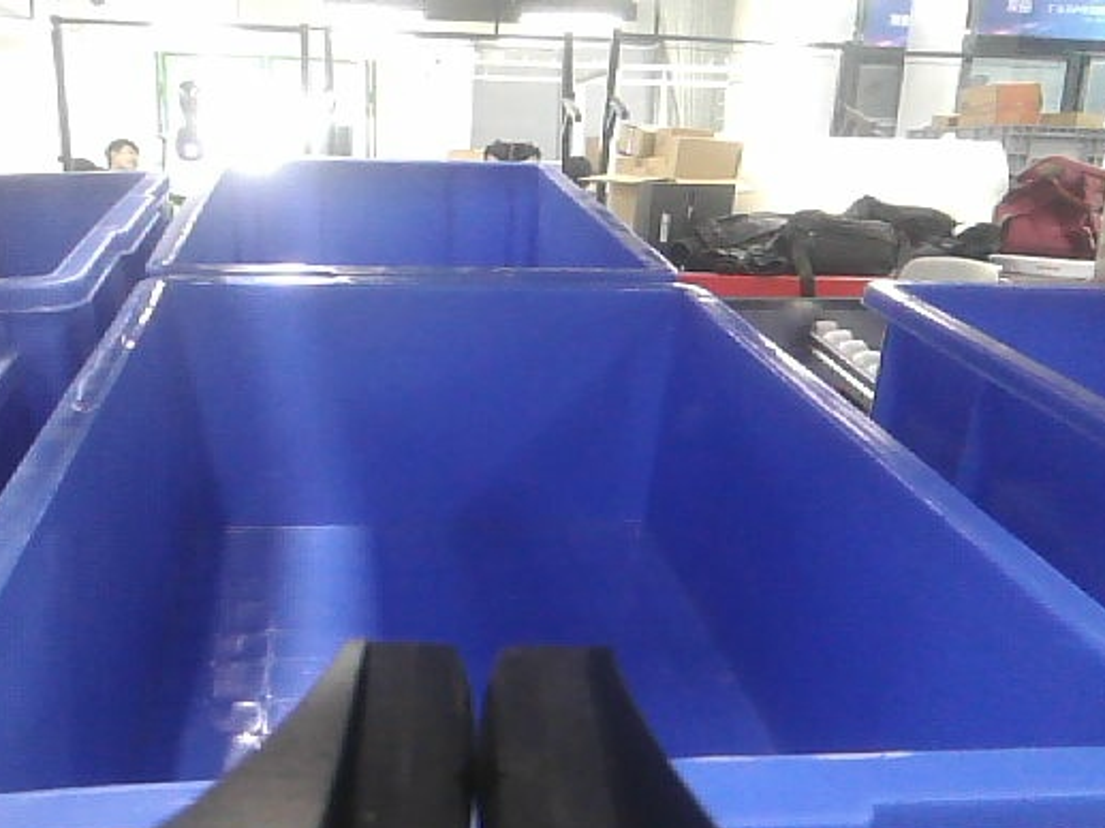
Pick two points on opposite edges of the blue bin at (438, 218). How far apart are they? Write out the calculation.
Physical size ≈ 34.5 cm
Edge pixels: (183, 215), (617, 221)
Apparent size = √((617 - 183)² + (221 - 215)²) = 434 px
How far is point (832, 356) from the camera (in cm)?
113.5
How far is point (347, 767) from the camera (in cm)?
9.3
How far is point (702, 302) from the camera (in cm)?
64.5
